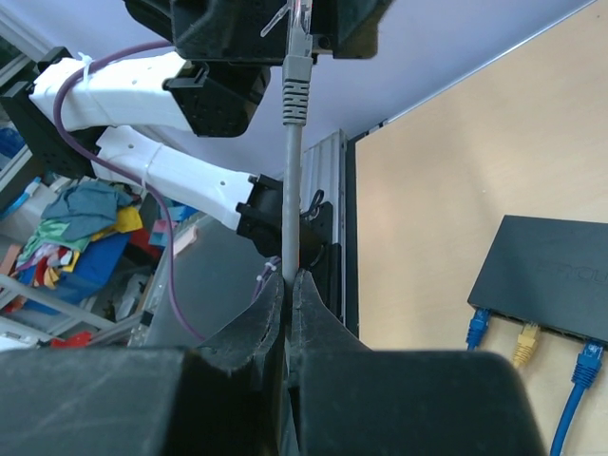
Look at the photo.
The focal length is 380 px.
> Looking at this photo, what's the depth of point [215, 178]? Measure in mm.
Roughly 469 mm.
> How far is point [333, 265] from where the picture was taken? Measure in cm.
Roughly 51.8 cm.
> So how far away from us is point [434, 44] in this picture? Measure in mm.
Roughly 592 mm.
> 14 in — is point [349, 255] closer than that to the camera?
No.
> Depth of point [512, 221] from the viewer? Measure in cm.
Roughly 36.1 cm.
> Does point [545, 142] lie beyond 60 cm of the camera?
No.
